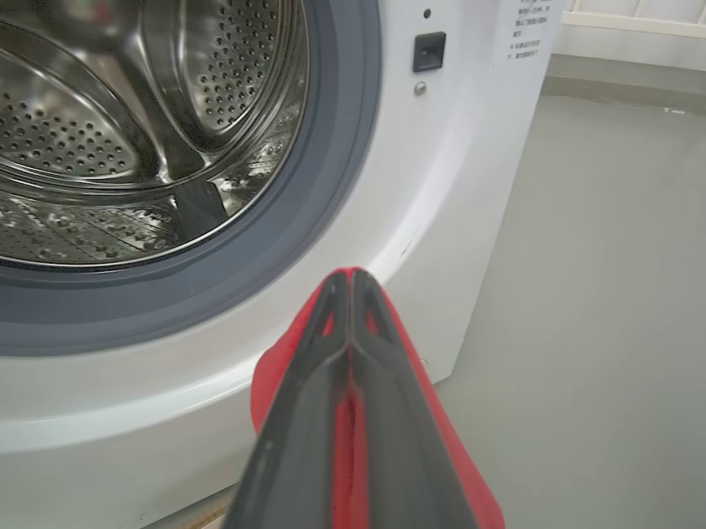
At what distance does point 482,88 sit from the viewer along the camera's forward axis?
0.27 metres

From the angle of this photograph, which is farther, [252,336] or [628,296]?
[628,296]

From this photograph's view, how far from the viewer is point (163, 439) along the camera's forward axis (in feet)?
1.20

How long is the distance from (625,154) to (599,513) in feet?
3.26

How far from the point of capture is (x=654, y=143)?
3.738ft

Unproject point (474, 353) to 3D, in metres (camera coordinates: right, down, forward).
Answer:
(0.200, 0.148, 0.651)

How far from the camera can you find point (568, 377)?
0.61m

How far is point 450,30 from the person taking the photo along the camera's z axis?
25.4 cm

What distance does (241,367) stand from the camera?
1.210 feet

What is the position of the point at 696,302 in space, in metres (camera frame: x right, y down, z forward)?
(0.638, 0.071, 0.711)

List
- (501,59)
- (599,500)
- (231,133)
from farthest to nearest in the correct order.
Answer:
(231,133) → (599,500) → (501,59)

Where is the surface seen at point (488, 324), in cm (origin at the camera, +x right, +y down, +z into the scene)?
(23.6, 10.7, 69.2)

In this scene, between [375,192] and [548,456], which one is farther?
[548,456]

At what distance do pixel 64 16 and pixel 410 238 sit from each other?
0.48 metres

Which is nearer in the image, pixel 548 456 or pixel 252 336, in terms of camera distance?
pixel 252 336

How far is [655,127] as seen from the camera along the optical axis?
1.21 m

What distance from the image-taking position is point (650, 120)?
124.8 centimetres

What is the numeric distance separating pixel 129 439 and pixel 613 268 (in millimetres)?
852

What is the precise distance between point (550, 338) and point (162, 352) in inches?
23.71

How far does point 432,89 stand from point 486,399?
47.9cm

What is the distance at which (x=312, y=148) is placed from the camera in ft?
0.98

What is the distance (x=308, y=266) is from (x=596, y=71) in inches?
63.19

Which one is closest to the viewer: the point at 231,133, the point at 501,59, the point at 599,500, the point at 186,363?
the point at 501,59
